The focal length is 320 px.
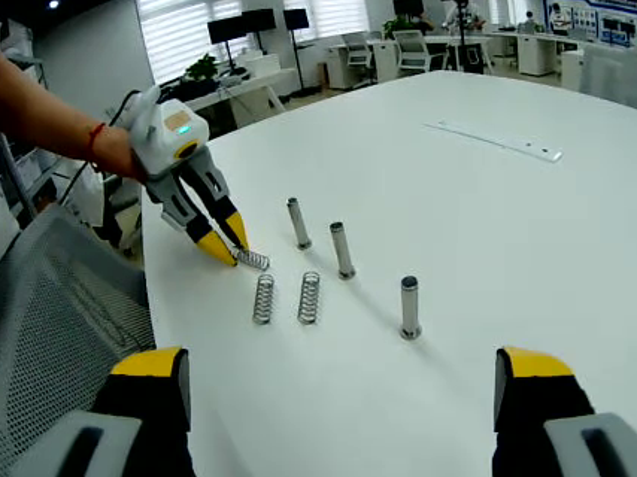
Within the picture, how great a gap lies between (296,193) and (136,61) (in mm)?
4584

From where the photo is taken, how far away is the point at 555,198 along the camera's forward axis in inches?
12.38

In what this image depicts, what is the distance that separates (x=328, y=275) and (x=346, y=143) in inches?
14.05

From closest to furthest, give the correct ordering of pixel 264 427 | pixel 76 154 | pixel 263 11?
pixel 264 427
pixel 76 154
pixel 263 11

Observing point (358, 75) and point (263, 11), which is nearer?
point (263, 11)

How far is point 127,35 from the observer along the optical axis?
10.293 ft

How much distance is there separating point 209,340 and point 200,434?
95 millimetres

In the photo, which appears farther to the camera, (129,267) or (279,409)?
(129,267)

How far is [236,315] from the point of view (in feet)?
0.957

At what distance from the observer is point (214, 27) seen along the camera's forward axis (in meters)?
3.519

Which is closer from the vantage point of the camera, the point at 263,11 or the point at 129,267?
the point at 129,267

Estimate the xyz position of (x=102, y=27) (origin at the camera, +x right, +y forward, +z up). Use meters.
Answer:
(-3.182, 2.882, 2.825)

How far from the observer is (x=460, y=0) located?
8.301 ft

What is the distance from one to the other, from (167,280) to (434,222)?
12.83 inches

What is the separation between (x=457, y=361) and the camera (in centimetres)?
20.3

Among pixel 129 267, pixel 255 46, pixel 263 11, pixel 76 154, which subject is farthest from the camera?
pixel 255 46

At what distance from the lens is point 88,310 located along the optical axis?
28.1 centimetres

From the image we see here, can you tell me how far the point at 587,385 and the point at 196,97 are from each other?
253.7 centimetres

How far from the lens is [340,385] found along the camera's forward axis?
0.213 meters

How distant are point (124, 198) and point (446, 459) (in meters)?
2.014

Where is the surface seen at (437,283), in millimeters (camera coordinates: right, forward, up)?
(107, 268, -43)

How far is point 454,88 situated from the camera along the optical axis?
0.838 m

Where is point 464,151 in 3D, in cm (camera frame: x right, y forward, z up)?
(24.4, 47.0, 14.3)
